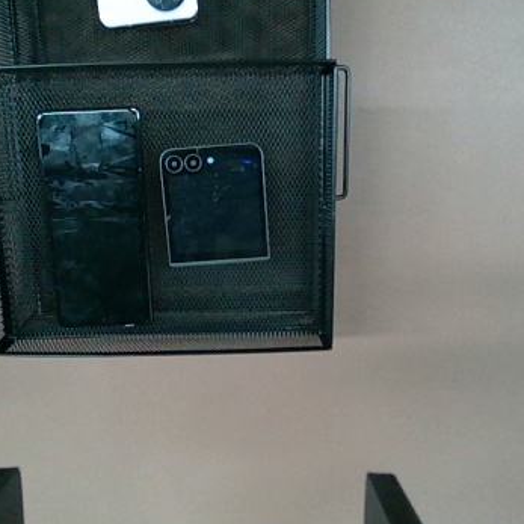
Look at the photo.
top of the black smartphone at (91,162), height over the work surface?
5.5 in
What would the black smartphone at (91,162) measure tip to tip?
6.0 in
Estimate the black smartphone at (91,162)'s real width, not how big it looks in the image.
2.6 in
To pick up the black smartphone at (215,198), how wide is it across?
2.8 in
